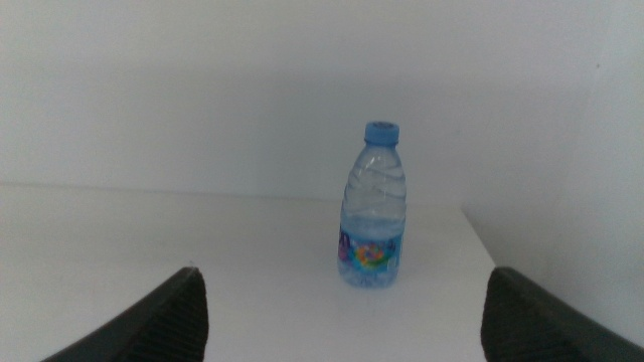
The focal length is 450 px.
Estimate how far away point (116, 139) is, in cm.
62.5
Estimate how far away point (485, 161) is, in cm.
64.5
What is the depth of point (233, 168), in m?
0.646
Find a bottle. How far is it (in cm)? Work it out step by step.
Position in the image: (374, 206)
Edges: (367, 287), (380, 122)
Span in the image = √((380 − 367)² + (287 − 122)²) = 166 px
Real span ≈ 16.8 cm
Distance from the camera = focal length × real span ÷ span in the image = 450 × 16.8 ÷ 166 = 45.5 cm
